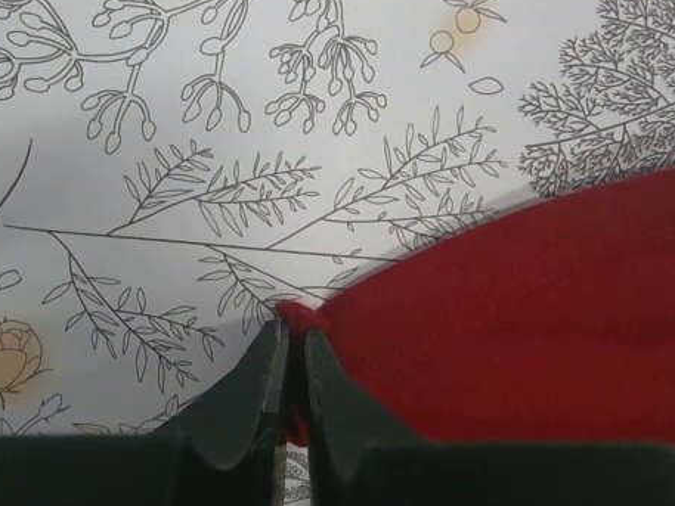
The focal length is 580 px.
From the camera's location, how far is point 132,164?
0.14 meters

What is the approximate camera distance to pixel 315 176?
15.0cm

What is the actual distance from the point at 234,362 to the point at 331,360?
0.05 meters

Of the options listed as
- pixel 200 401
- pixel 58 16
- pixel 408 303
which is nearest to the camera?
pixel 200 401

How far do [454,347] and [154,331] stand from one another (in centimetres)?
8.0

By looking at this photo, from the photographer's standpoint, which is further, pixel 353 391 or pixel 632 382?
pixel 632 382

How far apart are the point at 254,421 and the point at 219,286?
6.8 cm

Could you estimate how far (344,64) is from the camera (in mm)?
149

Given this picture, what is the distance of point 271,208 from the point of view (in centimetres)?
14.9

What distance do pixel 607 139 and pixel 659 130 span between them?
0.02 m

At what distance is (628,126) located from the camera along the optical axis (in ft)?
0.55

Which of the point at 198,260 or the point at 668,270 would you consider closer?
the point at 198,260

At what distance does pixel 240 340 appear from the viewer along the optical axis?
0.15 meters

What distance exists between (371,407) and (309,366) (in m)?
0.02

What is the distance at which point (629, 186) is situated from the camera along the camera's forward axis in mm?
164

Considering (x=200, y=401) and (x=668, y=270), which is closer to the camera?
(x=200, y=401)

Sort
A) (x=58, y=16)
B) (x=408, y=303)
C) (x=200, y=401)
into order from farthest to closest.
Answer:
(x=408, y=303)
(x=58, y=16)
(x=200, y=401)

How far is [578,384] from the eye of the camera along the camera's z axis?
16.6cm

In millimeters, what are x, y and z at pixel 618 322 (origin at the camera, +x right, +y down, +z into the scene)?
(79, 20, 167)

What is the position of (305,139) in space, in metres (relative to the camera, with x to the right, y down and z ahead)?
(-0.008, -0.029, 0.149)

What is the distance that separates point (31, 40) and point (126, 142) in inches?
1.24

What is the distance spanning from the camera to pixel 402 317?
15.7 cm

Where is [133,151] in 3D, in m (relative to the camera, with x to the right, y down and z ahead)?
(-0.050, -0.025, 0.140)
